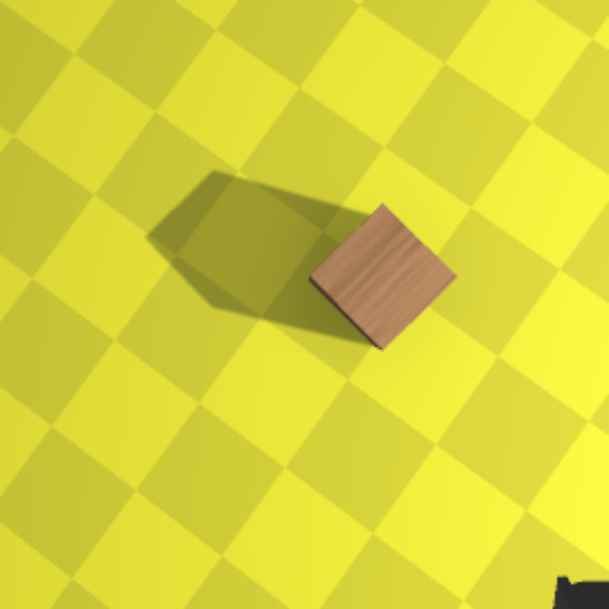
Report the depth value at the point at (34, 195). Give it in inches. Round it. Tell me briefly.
From the viewpoint of this photo, the point at (34, 195) is 17 in away.

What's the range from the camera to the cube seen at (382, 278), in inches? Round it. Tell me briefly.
Relative to the camera, the cube seen at (382, 278) sits at a depth of 15 in.

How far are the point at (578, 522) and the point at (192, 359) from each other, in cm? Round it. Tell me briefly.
The real-world distance between the point at (578, 522) and the point at (192, 359) is approximately 22 cm.

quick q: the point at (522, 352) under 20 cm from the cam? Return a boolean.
false

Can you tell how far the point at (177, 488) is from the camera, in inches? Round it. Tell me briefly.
The distance between the lens and the point at (177, 488) is 17 in.

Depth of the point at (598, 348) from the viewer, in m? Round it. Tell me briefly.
Measured from the camera, the point at (598, 348) is 0.43 m away.

